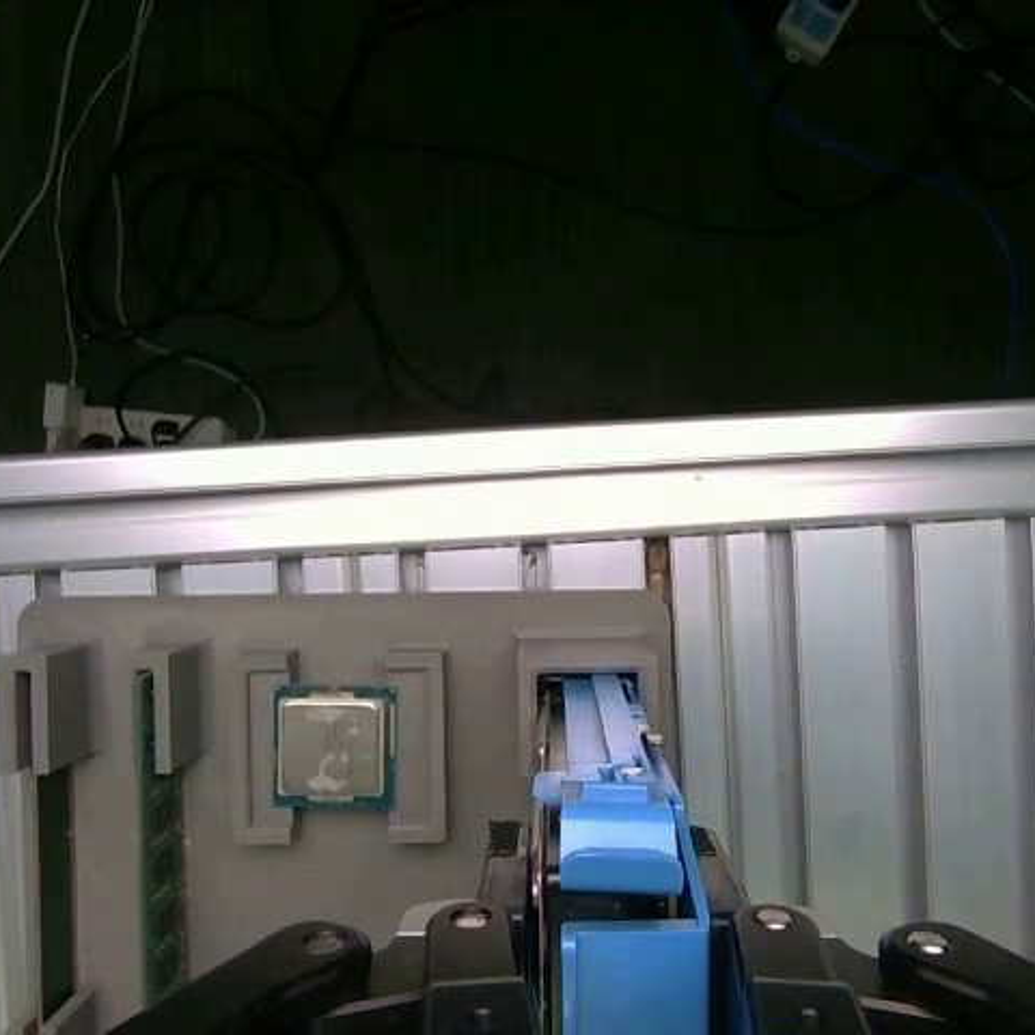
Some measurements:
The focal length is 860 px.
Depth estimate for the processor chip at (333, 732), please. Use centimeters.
25.8 centimetres
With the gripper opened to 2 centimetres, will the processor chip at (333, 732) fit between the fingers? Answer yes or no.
no
